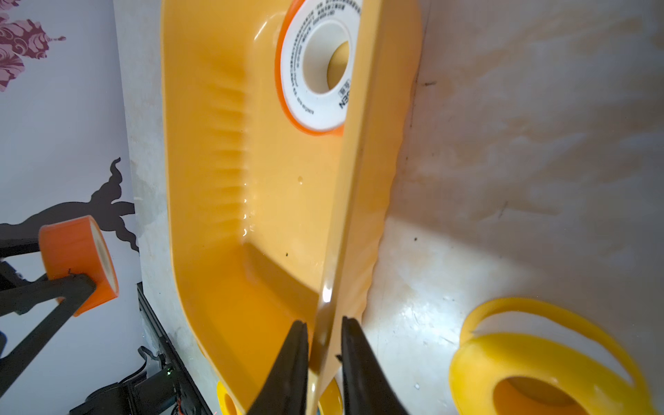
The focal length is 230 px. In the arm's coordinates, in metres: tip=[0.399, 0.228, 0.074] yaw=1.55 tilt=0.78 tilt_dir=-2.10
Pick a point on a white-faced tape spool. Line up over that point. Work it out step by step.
White-faced tape spool: pixel (326, 20)
Spot straight below the gripper: (326, 333)
Offset right in the picture ≈ -0.028 m
Offset up in the picture ≈ 0.134 m
Picture right, in the arm's axes = (cos(yaw), sin(yaw)) = (cos(1.55), sin(1.55)) = (0.021, 1.000)
Picture up, in the arm's axes = (-sin(yaw), cos(yaw)) = (-1.000, 0.021)
Move = offset right * picture right + offset up * picture up = -0.028 * (0.021, 1.000) + 0.134 * (-1.000, 0.021) = (-0.135, -0.025) m
New position = tip + move = (0.399, 0.228) + (-0.135, -0.025) = (0.264, 0.203) m
Length of the move = sqrt((-0.135)^2 + (-0.025)^2) = 0.137 m
Lined up before the move (within 0.02 m)? 0.137 >= 0.02, so no
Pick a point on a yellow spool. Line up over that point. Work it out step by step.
Yellow spool: pixel (515, 374)
Spot straight below the gripper: (326, 333)
Offset right in the picture ≈ 0.060 m
Offset up in the picture ≈ -0.006 m
Picture right, in the arm's axes = (cos(yaw), sin(yaw)) = (cos(1.55), sin(1.55)) = (0.021, 1.000)
Picture up, in the arm's axes = (-sin(yaw), cos(yaw)) = (-1.000, 0.021)
Move = offset right * picture right + offset up * picture up = 0.060 * (0.021, 1.000) + (-0.006) * (-1.000, 0.021) = (0.007, 0.060) m
New position = tip + move = (0.399, 0.228) + (0.007, 0.060) = (0.406, 0.288) m
Length of the move = sqrt(0.007^2 + 0.060^2) = 0.060 m
Lined up before the move (within 0.02 m)? 0.060 >= 0.02, so no
